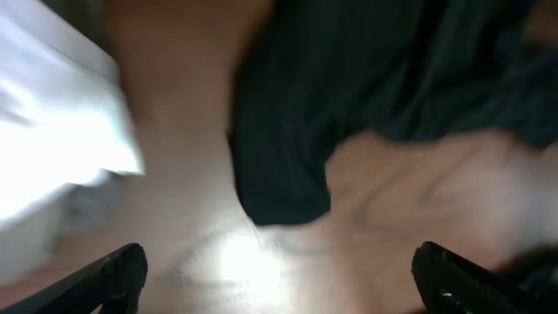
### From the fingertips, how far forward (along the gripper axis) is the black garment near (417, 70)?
about 25 centimeters

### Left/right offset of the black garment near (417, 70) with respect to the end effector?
15 centimeters to the right

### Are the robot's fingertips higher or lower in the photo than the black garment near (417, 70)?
lower

